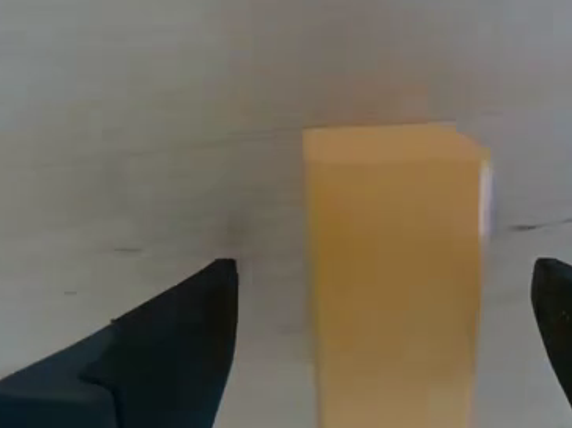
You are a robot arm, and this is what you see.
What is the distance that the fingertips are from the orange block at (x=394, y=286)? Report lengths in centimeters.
around 1.9 cm
